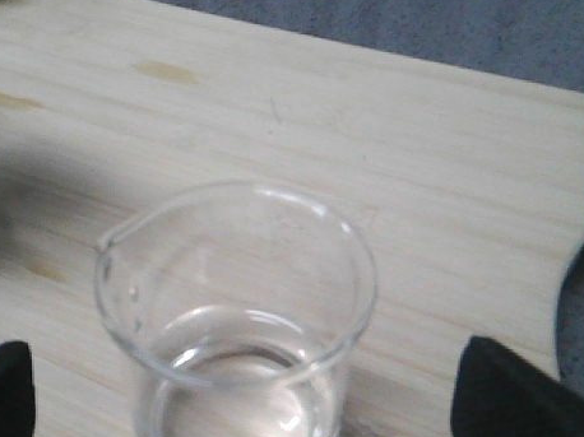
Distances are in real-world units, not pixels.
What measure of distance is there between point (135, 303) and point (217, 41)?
0.729 feet

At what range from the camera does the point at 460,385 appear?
0.12 m

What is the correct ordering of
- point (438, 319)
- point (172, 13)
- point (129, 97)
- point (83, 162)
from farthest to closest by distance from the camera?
point (172, 13) > point (129, 97) > point (83, 162) > point (438, 319)

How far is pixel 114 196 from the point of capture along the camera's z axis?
0.22 m

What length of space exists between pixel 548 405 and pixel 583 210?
15.2 cm

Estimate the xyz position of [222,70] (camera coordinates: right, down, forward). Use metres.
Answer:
(-0.033, -0.070, 0.293)

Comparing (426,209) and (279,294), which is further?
(426,209)

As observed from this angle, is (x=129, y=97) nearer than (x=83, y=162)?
No

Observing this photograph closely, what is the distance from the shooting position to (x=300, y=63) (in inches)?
11.84

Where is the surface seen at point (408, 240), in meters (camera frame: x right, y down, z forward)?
(0.038, 0.007, 0.209)

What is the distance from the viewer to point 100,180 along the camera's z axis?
22.7cm

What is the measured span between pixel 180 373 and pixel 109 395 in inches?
2.90

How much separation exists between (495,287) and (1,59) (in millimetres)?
242

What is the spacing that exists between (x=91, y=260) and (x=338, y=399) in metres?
0.09

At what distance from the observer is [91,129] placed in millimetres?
251

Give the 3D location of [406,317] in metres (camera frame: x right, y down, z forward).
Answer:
(0.033, 0.029, 0.184)

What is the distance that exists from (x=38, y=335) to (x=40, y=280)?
22 millimetres

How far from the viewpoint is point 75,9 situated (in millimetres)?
336

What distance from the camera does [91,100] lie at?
10.57 inches

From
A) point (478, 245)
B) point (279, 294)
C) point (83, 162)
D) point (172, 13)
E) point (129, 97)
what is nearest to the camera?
point (279, 294)

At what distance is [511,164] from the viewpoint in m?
0.24

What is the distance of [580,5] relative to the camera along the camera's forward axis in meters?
0.42

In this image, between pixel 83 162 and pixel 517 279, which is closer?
pixel 517 279
